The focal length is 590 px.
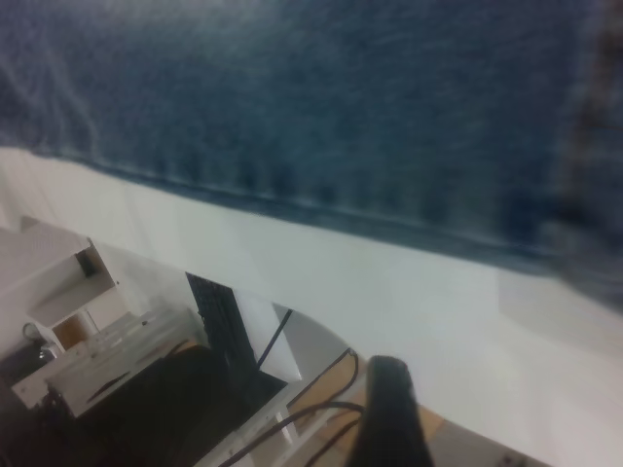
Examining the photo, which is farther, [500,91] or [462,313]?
[462,313]

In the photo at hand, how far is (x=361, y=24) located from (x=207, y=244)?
0.14 metres

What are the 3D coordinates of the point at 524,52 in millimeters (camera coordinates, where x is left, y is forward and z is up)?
(-40, 111, 35)

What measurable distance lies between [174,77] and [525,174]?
0.12 metres

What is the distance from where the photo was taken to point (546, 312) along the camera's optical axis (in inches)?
5.55

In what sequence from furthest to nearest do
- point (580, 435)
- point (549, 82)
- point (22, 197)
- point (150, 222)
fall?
1. point (22, 197)
2. point (150, 222)
3. point (580, 435)
4. point (549, 82)

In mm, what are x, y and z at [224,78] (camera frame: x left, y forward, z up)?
(24, 177, 48)

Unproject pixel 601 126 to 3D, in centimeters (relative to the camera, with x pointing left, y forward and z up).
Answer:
(-5.3, 10.7, 2.0)

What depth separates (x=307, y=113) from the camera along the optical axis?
0.16 metres

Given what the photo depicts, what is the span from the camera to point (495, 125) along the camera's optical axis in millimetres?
122

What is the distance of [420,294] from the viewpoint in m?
0.17

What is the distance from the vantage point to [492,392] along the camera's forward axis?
0.17 meters

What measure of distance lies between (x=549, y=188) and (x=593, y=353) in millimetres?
44

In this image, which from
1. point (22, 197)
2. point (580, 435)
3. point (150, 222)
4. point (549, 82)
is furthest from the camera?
point (22, 197)

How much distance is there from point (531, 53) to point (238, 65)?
0.09 metres

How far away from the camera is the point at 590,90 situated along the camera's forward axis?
10.6 centimetres

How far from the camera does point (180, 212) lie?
251 millimetres

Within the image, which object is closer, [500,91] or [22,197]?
[500,91]

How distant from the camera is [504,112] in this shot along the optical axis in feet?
0.39

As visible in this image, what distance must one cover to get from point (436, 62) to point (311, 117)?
44 mm

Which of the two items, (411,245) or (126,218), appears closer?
(411,245)

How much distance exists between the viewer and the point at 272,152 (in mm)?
179
